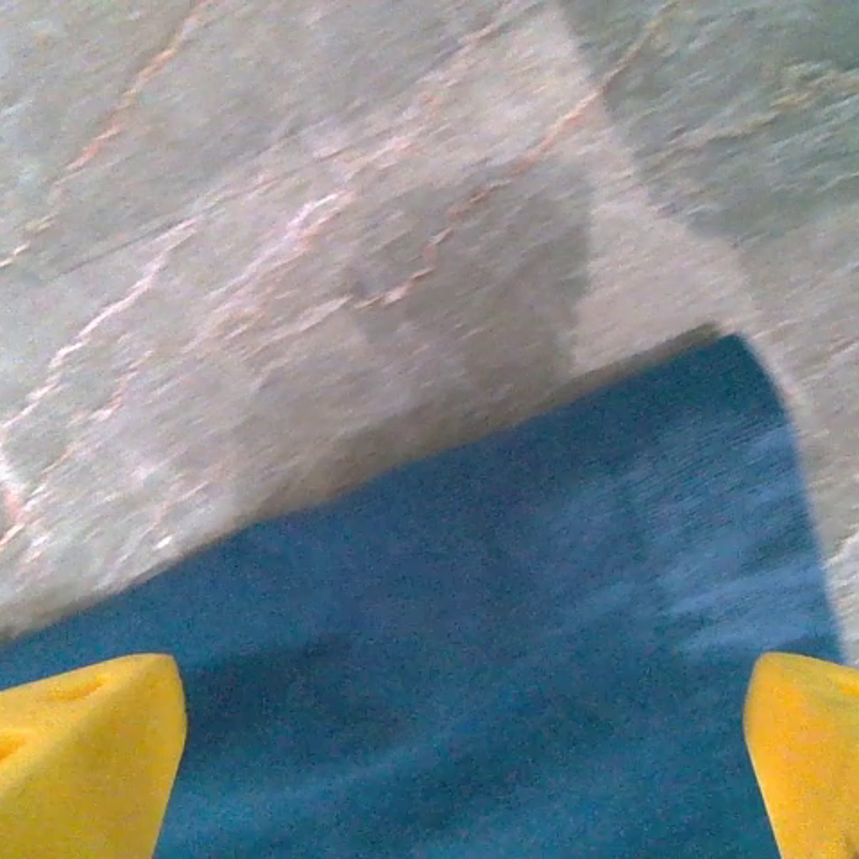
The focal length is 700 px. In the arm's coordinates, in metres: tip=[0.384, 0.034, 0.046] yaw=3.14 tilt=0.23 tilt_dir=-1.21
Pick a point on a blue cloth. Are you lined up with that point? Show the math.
Blue cloth: at (487, 654)
Spot straight below the gripper: (477, 588)
Gap right in the image ≈ 0.002 m
Gap up in the image ≈ -0.013 m
Image right, in the arm's axes = (cos(yaw), sin(yaw)) = (cos(3.14), sin(3.14)) = (-1.000, 0.002)
Image up, in the arm's axes = (-sin(yaw), cos(yaw)) = (-0.002, -1.000)
Move = gap right · image right + gap up · image up = 0.002 · (-1.000, 0.002) + (-0.013) · (-0.002, -1.000) = (-0.002, 0.013) m
Goal = tip + move = (0.384, 0.034) + (-0.002, 0.013) = (0.382, 0.047) m
Distance to move = √((-0.002)² + 0.013²) = 0.013 m
Lined up (within 0.02 m)? 0.013 < 0.02, so yes
